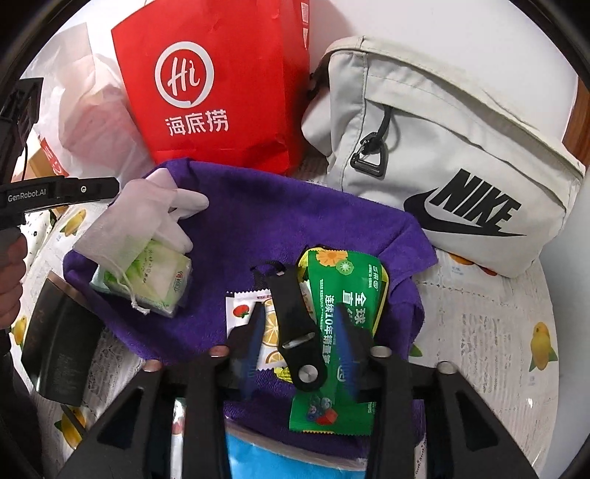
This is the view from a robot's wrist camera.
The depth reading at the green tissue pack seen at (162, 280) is 167 millimetres.
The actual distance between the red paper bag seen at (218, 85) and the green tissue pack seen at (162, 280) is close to 200 millimetres.
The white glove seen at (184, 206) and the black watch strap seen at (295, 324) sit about 160 millimetres from each other.
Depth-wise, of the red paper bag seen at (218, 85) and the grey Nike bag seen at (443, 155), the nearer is the grey Nike bag.
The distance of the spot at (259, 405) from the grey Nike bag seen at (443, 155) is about 231 millimetres.
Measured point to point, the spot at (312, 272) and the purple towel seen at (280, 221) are 94 millimetres apart.
